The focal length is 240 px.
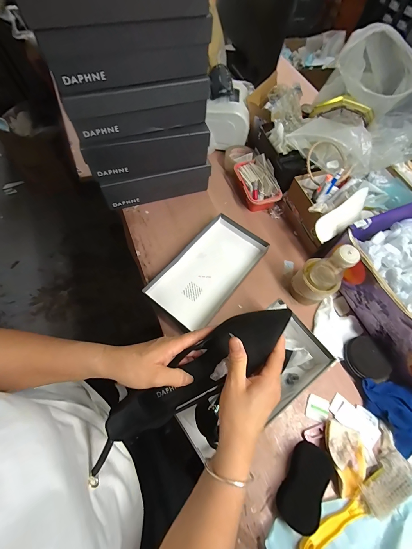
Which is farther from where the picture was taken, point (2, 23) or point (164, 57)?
point (2, 23)

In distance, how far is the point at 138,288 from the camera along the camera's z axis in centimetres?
135.9

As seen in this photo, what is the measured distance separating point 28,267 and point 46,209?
36.9cm

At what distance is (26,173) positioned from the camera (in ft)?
4.78

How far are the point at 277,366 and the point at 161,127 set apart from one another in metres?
0.56

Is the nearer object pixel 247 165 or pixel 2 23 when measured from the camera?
pixel 247 165

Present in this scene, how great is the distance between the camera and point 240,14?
2.705 feet

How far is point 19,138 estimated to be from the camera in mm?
1277

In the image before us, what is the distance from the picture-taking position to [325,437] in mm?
467

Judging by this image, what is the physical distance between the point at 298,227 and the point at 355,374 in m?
0.39

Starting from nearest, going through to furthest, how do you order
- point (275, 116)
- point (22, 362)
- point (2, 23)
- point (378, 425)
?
point (22, 362) → point (378, 425) → point (275, 116) → point (2, 23)

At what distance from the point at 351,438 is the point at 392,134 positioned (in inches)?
27.23

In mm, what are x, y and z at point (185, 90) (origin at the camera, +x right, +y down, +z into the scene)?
(-44, -387, 515)

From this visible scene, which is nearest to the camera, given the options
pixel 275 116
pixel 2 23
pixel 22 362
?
pixel 22 362

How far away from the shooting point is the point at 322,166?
0.65m

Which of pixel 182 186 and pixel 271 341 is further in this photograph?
pixel 182 186

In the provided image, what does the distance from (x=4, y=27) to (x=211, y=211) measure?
165.2cm

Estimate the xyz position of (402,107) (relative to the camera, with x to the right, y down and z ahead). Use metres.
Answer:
(0.484, -0.414, 0.605)

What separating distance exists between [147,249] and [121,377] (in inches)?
15.57

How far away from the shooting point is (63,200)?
4.842 ft

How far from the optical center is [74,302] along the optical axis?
1.30 m

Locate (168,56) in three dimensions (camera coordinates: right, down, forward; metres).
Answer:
(-0.076, -0.443, 0.496)

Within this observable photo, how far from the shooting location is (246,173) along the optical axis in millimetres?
730
